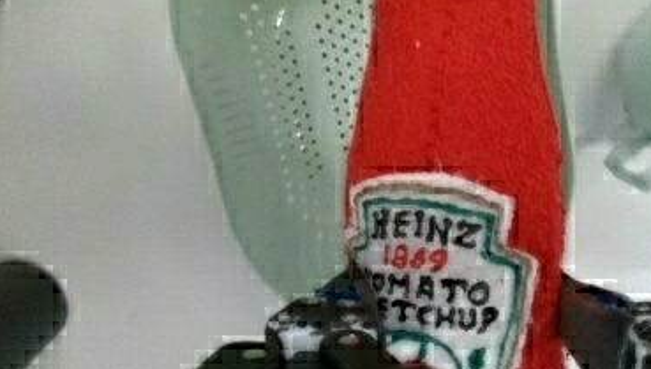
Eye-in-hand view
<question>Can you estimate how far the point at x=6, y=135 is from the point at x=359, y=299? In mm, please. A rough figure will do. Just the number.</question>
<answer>258</answer>
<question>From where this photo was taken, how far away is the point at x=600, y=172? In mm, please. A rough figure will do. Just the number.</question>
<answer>310</answer>
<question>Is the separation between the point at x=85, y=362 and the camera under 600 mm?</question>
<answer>Yes.</answer>
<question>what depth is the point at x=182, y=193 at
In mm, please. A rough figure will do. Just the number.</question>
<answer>317</answer>
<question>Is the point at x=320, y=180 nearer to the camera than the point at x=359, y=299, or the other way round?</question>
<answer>point at x=359, y=299</answer>
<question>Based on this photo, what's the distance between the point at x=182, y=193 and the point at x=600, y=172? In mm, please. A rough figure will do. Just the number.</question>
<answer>242</answer>
